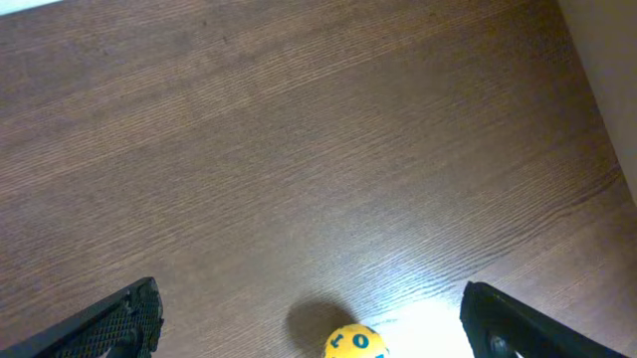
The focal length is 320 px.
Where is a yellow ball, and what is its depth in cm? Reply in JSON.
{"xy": [354, 342], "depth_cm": 28.4}
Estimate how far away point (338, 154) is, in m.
0.347
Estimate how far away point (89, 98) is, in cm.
29.5
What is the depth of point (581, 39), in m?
0.429
